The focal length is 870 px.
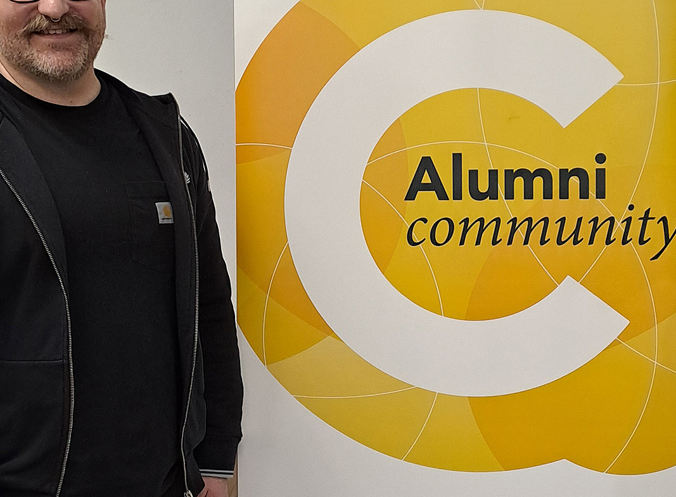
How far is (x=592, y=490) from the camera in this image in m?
1.65

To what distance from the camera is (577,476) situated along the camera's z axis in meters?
1.65

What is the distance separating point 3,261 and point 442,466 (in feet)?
2.91

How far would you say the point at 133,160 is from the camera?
4.85 feet

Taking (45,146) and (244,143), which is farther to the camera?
(244,143)

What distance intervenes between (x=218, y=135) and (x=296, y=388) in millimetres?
1057

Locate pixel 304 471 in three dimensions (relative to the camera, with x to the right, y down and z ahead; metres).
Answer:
(-0.07, 0.45, 1.75)

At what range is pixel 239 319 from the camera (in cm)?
177

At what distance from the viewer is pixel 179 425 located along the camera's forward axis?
58.7 inches

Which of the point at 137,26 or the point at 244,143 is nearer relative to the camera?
the point at 244,143

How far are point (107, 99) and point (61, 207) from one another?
0.24 meters

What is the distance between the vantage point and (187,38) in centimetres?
250

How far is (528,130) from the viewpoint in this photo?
1.63 m

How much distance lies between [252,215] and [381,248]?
0.26 metres

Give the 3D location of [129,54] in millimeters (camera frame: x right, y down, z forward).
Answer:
(-568, -530, 2439)

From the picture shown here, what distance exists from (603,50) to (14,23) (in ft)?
3.31

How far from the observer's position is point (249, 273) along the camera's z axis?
176cm

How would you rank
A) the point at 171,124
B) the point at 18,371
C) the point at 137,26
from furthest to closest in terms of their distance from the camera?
the point at 137,26
the point at 171,124
the point at 18,371

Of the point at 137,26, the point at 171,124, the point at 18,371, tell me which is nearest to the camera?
the point at 18,371

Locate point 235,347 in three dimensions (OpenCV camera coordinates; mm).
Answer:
(-198, 193, 1706)

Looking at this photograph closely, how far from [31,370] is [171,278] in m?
0.27

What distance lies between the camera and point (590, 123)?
160 centimetres
